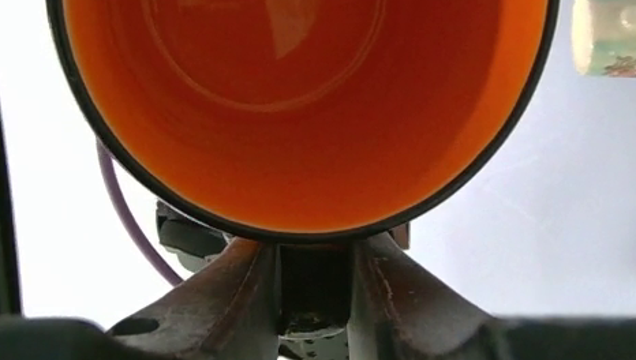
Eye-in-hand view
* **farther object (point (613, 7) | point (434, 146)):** point (613, 7)
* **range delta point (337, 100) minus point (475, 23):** 33 mm
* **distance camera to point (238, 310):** 81 mm
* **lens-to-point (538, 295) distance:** 771 mm
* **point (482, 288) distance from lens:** 783 mm
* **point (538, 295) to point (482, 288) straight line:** 71 mm
